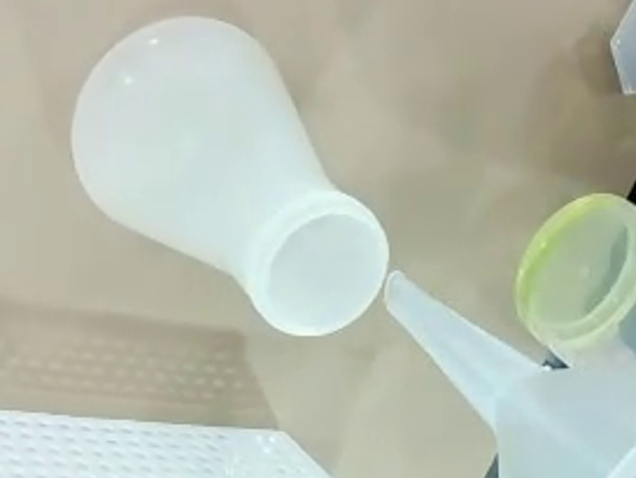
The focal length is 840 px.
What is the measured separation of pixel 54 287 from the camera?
406mm

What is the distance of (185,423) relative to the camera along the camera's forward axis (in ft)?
1.558

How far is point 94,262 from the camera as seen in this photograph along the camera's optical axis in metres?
0.411

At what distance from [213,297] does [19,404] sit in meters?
0.119

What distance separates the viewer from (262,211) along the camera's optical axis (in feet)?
0.851

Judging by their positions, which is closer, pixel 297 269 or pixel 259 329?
pixel 297 269

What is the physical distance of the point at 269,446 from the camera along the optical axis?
1.581ft

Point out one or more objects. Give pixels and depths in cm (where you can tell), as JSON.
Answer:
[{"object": "translucent conical flask", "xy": [208, 157], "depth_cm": 29.5}, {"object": "clear beaker", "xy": [632, 280]}]

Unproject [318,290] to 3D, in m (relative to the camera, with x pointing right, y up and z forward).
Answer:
(0.000, -0.016, 0.271)

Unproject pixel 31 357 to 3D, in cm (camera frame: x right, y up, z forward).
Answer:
(-14.9, -5.7, 41.5)

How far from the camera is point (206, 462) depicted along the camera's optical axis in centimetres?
43.9

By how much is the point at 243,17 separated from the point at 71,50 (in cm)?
8.3

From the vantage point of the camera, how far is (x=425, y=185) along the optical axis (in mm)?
480

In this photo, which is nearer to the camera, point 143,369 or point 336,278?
point 336,278

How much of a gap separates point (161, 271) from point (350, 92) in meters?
0.133

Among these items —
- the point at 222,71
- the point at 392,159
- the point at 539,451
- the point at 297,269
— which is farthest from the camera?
the point at 392,159

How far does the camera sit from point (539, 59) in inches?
18.82

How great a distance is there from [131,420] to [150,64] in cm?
19.9
